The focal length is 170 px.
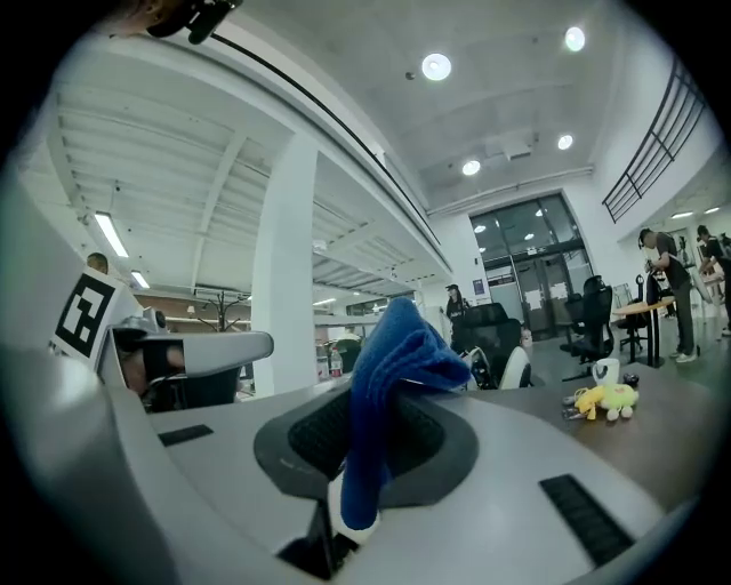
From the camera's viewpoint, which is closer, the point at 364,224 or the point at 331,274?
the point at 331,274

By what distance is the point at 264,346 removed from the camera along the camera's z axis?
0.131 meters

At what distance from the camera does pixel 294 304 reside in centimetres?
72.3

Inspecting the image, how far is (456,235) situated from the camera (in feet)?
17.432

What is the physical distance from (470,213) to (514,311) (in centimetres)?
348.8

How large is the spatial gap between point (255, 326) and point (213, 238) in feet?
8.489

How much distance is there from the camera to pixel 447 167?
4.547 meters

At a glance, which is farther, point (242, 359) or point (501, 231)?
point (501, 231)

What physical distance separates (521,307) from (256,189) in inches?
257.25

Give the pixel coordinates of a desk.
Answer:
(636, 307)

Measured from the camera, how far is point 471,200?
4.685 meters

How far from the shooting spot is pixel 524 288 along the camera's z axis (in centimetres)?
413.8

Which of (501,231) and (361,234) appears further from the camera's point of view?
(501,231)

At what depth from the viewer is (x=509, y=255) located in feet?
14.639

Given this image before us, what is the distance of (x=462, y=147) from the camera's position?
3.786 meters

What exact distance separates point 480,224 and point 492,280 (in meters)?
1.992

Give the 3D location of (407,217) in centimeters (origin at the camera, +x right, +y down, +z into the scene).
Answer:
(56.5, -113.8, 243.3)

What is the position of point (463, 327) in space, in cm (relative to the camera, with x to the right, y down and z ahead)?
(77.1, 28.0, 130.5)
